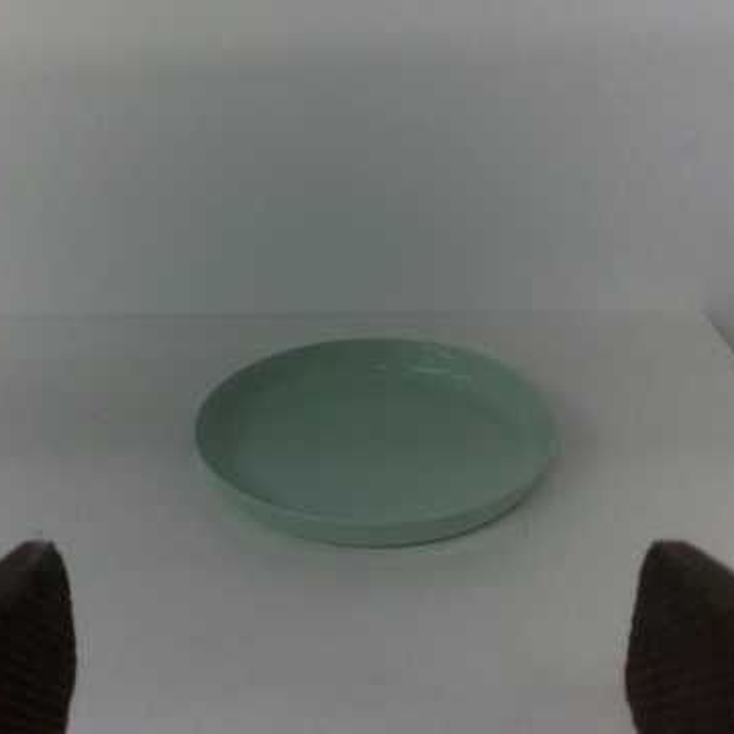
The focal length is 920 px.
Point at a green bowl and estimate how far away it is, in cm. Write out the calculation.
Location: (378, 439)
Opposite edges: (196, 442), (555, 442)
Apparent span = 555 − 196 = 359 px
Actual span ≈ 18.4 cm
Depth = focal length × actual span / apparent span = 920 × 18.4 / 359 = 47.2 cm
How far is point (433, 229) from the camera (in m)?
0.62
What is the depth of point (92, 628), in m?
0.37
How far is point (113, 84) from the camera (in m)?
0.59
